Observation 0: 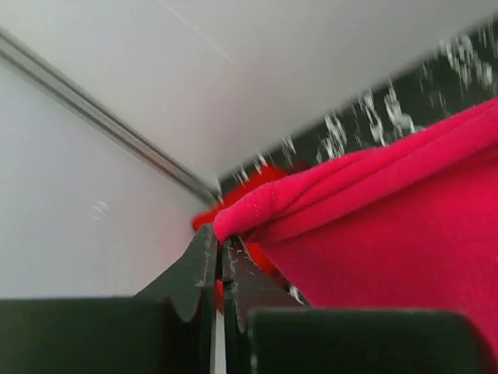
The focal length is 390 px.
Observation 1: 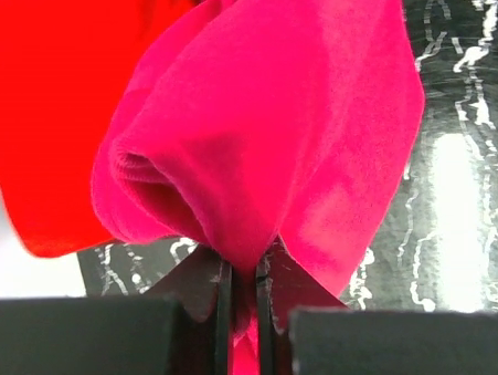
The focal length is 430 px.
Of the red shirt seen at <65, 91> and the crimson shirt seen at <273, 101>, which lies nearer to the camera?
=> The crimson shirt.
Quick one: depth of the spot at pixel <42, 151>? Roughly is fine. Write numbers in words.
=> Two hundred ninety millimetres.
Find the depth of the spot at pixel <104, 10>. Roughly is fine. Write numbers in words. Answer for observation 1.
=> Two hundred forty-eight millimetres.
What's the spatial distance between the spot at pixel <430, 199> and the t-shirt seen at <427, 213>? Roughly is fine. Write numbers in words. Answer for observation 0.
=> Six millimetres.
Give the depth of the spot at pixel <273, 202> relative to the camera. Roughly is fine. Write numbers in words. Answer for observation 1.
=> One hundred twenty-one millimetres.
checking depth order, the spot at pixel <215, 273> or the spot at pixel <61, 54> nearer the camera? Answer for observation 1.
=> The spot at pixel <215, 273>.
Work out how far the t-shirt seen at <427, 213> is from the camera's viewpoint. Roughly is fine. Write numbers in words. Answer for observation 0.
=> One hundred sixty-eight millimetres.
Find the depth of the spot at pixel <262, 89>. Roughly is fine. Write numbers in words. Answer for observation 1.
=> One hundred twenty-three millimetres.
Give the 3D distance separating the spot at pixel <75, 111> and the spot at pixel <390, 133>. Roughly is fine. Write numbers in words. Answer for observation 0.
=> Five hundred twenty-two millimetres.
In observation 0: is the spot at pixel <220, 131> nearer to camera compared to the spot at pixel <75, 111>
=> Nope.
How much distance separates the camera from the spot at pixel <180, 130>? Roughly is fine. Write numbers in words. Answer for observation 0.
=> Seven hundred thirty-two millimetres.
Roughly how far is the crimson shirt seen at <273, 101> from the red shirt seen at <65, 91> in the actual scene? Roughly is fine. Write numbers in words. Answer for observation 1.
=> One hundred ninety-four millimetres.
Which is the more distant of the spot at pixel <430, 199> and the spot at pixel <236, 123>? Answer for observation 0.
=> The spot at pixel <236, 123>.
